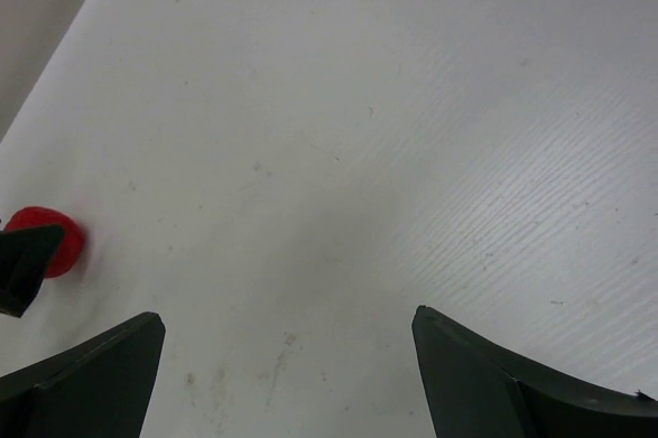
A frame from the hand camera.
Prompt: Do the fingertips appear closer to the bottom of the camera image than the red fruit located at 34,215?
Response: Yes.

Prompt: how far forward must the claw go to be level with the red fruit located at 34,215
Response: 207 millimeters.

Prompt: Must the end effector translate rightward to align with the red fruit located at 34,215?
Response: No.

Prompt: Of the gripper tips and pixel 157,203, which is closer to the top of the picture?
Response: Pixel 157,203.

